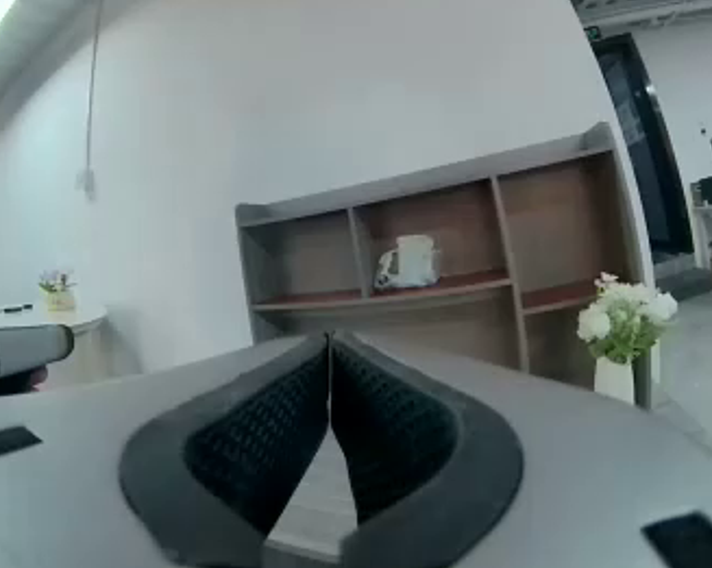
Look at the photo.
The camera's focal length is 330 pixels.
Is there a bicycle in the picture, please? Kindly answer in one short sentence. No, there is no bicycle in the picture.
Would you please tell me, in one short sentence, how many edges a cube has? A cube has twelve edges.
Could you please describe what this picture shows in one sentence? A dark gripper points towards a wooden shelving unit holding a white object, with flowers on either side of the room and a pale wall behind.
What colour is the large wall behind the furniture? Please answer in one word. White
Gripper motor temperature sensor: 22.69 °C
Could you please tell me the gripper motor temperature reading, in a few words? It is 22.69 °C.
In the actual world, the spot at (225, 340) is how far from the point near (406, 262)? 0.666 meters
